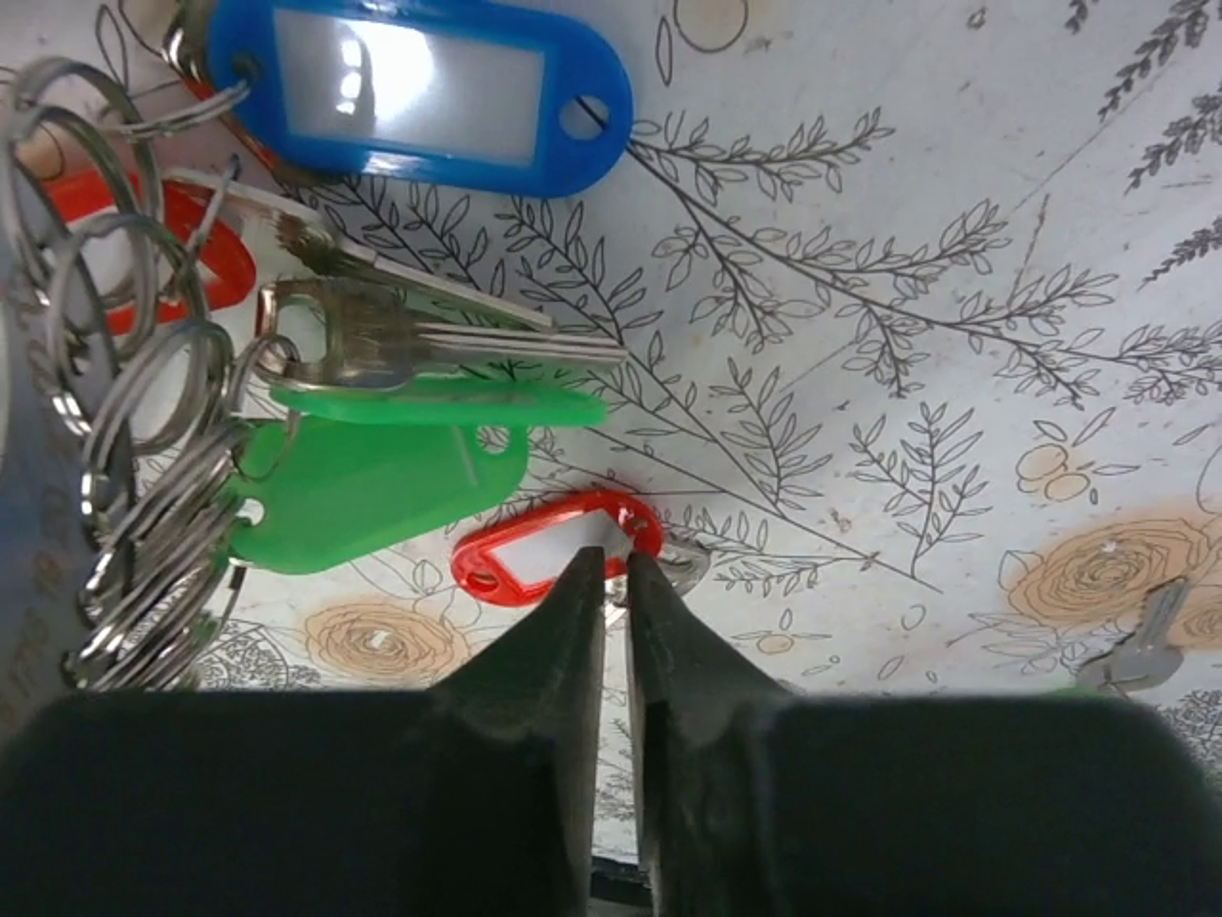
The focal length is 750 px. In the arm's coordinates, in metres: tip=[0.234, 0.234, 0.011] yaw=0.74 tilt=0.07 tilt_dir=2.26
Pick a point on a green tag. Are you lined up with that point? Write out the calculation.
Green tag: pixel (434, 400)
Spot straight below the gripper: (614, 535)
Gap right in the image ≈ -0.022 m
Gap up in the image ≈ 0.057 m
Image right, in the arm's axes = (cos(yaw), sin(yaw)) = (cos(0.74), sin(0.74)) = (0.738, 0.674)
Image up, in the arm's axes = (-sin(yaw), cos(yaw)) = (-0.674, 0.738)
Move = gap right × image right + gap up × image up = -0.022 × (0.738, 0.674) + 0.057 × (-0.674, 0.738) = (-0.055, 0.027) m
New position = tip + move = (0.234, 0.234) + (-0.055, 0.027) = (0.179, 0.261) m
Length of the move = √((-0.055)² + 0.027²) = 0.061 m
Lined up (within 0.02 m)? 0.061 ≥ 0.02, so no
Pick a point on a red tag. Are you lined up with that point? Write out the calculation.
Red tag: pixel (510, 562)
Spot straight below the gripper: (614, 535)
Gap right in the image ≈ -0.023 m
Gap up in the image ≈ -0.009 m
Image right, in the arm's axes = (cos(yaw), sin(yaw)) = (cos(0.74), sin(0.74)) = (0.738, 0.674)
Image up, in the arm's axes = (-sin(yaw), cos(yaw)) = (-0.674, 0.738)
Move = gap right × image right + gap up × image up = -0.023 × (0.738, 0.674) + (-0.009) × (-0.674, 0.738) = (-0.011, -0.022) m
New position = tip + move = (0.234, 0.234) + (-0.011, -0.022) = (0.223, 0.212) m
Length of the move = √((-0.011)² + (-0.022)²) = 0.025 m
Lined up (within 0.02 m)? 0.025 ≥ 0.02, so no
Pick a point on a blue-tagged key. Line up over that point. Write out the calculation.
Blue-tagged key: pixel (493, 96)
Spot straight below the gripper: (614, 535)
Gap right in the image ≈ -0.014 m
Gap up in the image ≈ 0.087 m
Image right, in the arm's axes = (cos(yaw), sin(yaw)) = (cos(0.74), sin(0.74)) = (0.738, 0.674)
Image up, in the arm's axes = (-sin(yaw), cos(yaw)) = (-0.674, 0.738)
Move = gap right × image right + gap up × image up = -0.014 × (0.738, 0.674) + 0.087 × (-0.674, 0.738) = (-0.069, 0.055) m
New position = tip + move = (0.234, 0.234) + (-0.069, 0.055) = (0.165, 0.289) m
Length of the move = √((-0.069)² + 0.055²) = 0.088 m
Already lined up (within 0.02 m)? 0.088 ≥ 0.02, so no
